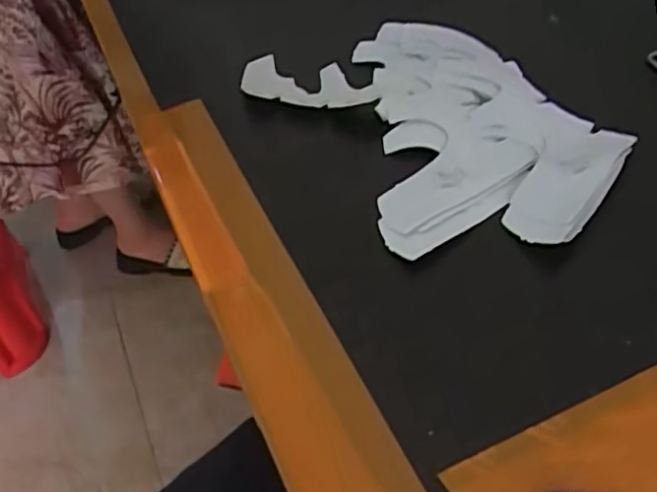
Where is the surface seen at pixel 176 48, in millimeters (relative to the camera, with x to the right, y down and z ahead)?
(-183, -238, 807)

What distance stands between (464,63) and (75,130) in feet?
2.626

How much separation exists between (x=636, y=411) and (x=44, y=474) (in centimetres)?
101.8

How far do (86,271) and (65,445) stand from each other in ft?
1.408

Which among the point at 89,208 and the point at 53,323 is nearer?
the point at 53,323

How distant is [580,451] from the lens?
0.245 meters

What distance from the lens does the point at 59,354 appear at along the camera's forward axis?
3.851 feet

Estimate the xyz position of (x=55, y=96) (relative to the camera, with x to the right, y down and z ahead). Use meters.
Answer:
(-0.413, -0.226, 1.010)

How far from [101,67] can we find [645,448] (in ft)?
3.143

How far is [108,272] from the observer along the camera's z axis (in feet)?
4.493

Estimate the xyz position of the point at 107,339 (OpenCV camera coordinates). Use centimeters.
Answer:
(-38.9, 16.6, 117.8)

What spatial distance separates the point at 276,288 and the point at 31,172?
2.971 feet

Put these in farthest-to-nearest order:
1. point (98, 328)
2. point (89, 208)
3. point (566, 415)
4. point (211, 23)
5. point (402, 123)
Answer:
point (89, 208), point (98, 328), point (211, 23), point (402, 123), point (566, 415)

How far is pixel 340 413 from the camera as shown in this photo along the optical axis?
26.4 cm

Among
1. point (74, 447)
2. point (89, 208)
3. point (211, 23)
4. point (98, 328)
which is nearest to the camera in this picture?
point (211, 23)

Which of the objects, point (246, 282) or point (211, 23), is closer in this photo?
point (246, 282)

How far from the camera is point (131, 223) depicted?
1361 mm

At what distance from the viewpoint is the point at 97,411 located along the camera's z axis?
110.2 centimetres

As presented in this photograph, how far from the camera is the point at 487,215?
34.2 cm

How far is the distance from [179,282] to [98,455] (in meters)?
0.358

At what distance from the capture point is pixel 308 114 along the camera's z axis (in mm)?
428

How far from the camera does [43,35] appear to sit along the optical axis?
0.956m

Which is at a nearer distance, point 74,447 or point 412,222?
point 412,222
